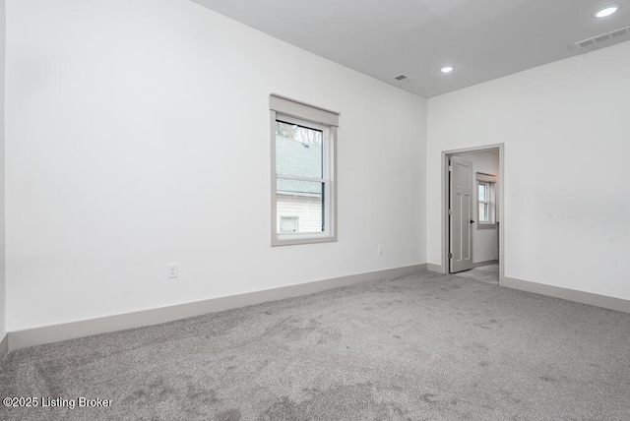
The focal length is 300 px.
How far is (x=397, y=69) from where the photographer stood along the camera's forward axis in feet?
13.4

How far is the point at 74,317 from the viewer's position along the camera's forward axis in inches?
90.6

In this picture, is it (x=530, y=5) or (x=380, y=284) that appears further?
(x=380, y=284)

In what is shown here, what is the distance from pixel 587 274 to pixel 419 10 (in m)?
3.46

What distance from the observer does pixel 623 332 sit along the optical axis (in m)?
2.64

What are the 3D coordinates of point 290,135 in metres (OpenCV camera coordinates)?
(-0.29, -0.91, 3.69)

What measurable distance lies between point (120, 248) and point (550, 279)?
15.6ft

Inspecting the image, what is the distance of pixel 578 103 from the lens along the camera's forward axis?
11.8 feet

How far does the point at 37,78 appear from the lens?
7.18ft

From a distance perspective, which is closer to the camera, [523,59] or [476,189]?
[523,59]

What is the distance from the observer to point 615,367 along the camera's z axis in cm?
202

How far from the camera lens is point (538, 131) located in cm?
392

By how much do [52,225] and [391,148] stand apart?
13.2 ft

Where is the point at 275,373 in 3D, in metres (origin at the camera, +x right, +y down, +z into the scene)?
(-0.24, 1.00, 1.86)

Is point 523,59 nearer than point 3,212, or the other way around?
point 3,212

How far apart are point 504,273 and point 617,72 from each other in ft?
8.66

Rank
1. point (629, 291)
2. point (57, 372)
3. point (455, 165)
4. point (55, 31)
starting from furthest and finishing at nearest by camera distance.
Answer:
point (455, 165) → point (629, 291) → point (55, 31) → point (57, 372)

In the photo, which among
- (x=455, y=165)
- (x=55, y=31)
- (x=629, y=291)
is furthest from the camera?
(x=455, y=165)

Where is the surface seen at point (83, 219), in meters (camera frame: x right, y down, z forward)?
(-1.77, 0.07, 2.33)

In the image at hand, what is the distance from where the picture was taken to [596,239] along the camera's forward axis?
347cm

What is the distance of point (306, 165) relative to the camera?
382cm

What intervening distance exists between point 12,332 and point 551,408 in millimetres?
3345

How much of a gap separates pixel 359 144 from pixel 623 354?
324 centimetres
